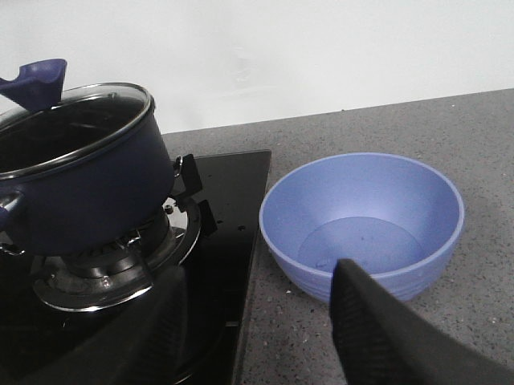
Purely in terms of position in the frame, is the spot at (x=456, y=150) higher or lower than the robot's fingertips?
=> higher
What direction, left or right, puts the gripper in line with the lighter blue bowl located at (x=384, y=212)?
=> right
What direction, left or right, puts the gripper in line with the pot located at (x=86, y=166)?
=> left
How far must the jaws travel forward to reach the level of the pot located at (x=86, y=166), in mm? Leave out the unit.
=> 183
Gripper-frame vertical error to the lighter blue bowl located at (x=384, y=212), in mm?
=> 82 down
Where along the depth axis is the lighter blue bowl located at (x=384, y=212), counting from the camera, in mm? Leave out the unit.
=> 366
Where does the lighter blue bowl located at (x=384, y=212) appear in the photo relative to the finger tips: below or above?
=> above
